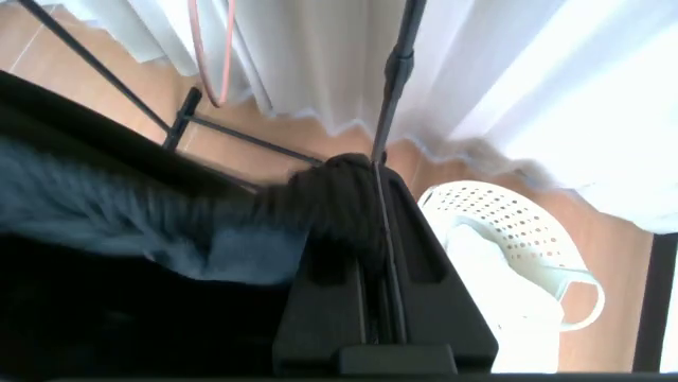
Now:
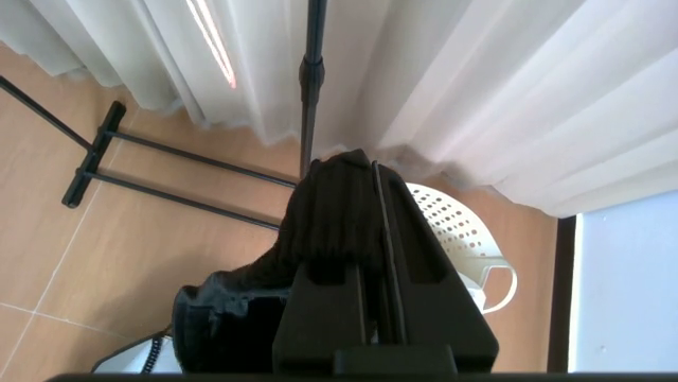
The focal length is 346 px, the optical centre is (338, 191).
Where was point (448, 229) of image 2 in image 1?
[522, 234]
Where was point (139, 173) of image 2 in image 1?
[211, 157]
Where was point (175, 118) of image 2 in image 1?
[244, 106]
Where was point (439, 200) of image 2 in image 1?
[513, 201]
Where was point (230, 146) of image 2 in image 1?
[296, 135]
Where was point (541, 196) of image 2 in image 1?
[637, 206]
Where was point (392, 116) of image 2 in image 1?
[469, 110]
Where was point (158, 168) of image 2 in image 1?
[228, 153]
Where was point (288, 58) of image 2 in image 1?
[362, 47]
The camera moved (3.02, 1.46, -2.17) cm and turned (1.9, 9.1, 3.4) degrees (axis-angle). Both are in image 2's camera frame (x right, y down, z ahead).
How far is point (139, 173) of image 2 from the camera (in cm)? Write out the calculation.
Same point in image 1: (211, 157)
Lens distortion: small
Corrected for the turn = (211, 157) rotated by (-1.9, -9.1, -3.4) degrees = (143, 176)
Shift in x = 143 − 139 = 4 px, too small to triangulate
Depth by eye ≈ 121.9 cm
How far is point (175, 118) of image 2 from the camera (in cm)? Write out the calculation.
Same point in image 1: (244, 106)
Lens distortion: small
Corrected for the turn = (244, 106) rotated by (-1.9, -9.1, -3.4) degrees = (178, 121)
Shift in x = 178 − 175 = 3 px, too small to triangulate
Depth by eye ≈ 129.9 cm
